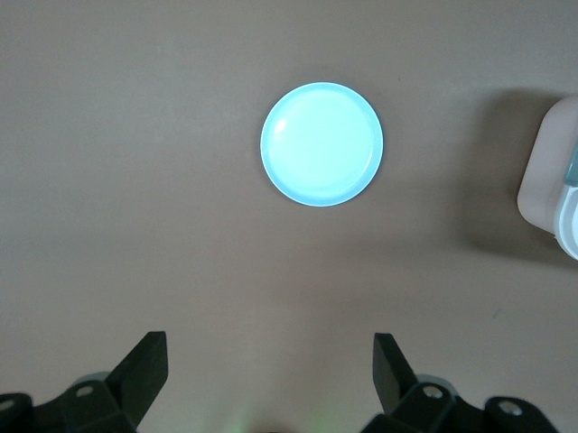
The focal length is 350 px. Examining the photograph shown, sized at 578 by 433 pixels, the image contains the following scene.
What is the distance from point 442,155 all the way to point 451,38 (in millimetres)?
169

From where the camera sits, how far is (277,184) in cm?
55.2

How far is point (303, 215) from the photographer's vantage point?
574 millimetres

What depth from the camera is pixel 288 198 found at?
22.45 inches

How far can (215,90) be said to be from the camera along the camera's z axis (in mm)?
541

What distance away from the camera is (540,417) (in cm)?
9.4

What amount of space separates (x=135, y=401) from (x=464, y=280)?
57.5 cm

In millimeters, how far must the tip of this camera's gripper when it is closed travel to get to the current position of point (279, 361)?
511

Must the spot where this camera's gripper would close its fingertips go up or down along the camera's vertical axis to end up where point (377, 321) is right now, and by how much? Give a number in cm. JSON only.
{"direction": "down", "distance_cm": 11.4}

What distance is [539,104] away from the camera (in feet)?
1.695

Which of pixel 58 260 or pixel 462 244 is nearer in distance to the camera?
pixel 462 244

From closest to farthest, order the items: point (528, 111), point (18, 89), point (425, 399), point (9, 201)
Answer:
point (425, 399) → point (528, 111) → point (18, 89) → point (9, 201)

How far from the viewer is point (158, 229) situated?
596mm

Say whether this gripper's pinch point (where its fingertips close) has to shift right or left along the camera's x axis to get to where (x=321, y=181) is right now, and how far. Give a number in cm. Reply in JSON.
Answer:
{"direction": "right", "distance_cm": 5.8}

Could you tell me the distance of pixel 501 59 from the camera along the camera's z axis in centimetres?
50.7

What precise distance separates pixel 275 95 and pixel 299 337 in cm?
41.4

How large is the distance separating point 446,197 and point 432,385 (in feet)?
1.622

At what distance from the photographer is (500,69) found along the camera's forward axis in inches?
20.06

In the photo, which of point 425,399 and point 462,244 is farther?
point 462,244

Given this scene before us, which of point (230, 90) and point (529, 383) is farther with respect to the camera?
point (529, 383)

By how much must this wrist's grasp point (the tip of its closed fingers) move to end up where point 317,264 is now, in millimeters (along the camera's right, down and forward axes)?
(54, 13, 428)

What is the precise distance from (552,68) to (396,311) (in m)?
0.439

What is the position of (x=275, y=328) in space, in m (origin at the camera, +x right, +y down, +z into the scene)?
(-0.030, 0.193, 0.623)

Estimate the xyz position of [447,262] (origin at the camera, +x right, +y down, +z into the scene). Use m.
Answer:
(0.258, 0.069, 0.577)

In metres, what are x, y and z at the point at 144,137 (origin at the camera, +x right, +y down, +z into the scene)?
(-0.239, -0.134, 0.564)

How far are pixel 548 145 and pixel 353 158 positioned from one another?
265 millimetres

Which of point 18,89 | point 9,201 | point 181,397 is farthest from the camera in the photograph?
point 181,397
